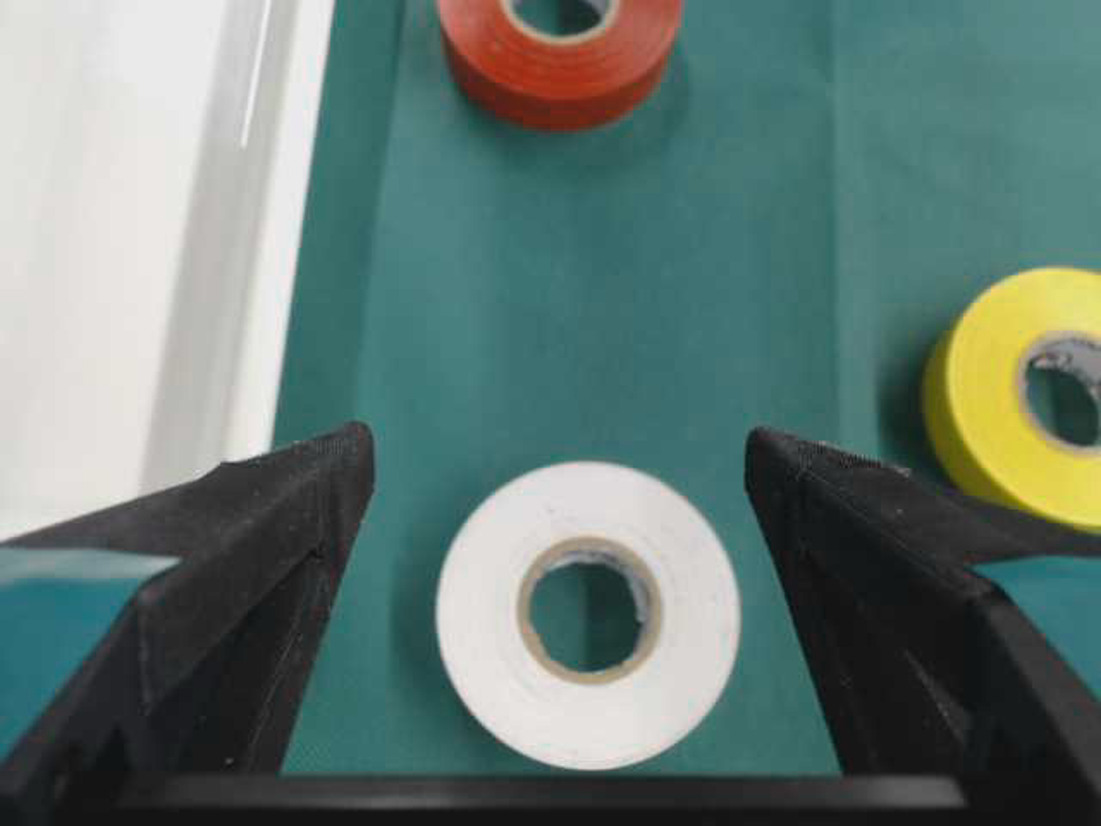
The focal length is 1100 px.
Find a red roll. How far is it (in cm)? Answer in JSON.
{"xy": [541, 81], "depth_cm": 32.4}
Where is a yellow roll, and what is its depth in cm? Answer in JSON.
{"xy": [1038, 319], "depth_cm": 30.6}
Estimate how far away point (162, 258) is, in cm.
31.5
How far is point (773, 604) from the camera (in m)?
0.296
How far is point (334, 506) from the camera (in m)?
0.147
